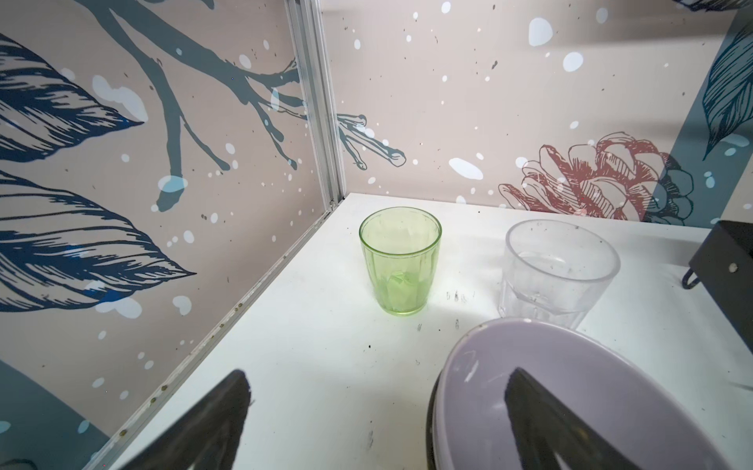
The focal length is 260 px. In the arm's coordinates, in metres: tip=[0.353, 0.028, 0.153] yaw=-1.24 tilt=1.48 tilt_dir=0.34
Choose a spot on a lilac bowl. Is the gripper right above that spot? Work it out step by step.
Lilac bowl: at (571, 387)
Spot straight below the gripper: below the image
Offset right in the image ~ 0.102 m
Offset up in the image ~ 0.024 m
Image right, in the arm's axes = (cos(yaw), sin(yaw)) = (cos(-1.24), sin(-1.24)) = (0.325, -0.946)
Image up, in the arm's axes = (-sin(yaw), cos(yaw)) = (0.946, 0.325)
Move = offset right * image right + offset up * image up = 0.102 * (0.325, -0.946) + 0.024 * (0.946, 0.325) = (0.056, -0.089) m
Target = tip + move = (0.353, 0.028) + (0.056, -0.089) = (0.409, -0.061) m
Length of the move = sqrt(0.056**2 + (-0.089)**2) = 0.105 m
Lined up (within 0.02 m)? 0.105 >= 0.02, so no
